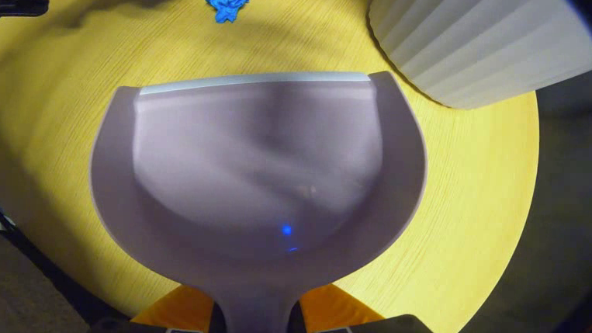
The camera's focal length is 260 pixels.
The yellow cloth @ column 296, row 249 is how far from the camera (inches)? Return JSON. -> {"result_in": null}
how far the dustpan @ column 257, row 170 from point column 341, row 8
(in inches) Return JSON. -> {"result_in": 9.3}
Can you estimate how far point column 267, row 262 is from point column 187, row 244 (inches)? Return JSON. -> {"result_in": 2.1}
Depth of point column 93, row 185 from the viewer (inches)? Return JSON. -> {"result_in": 4.3}
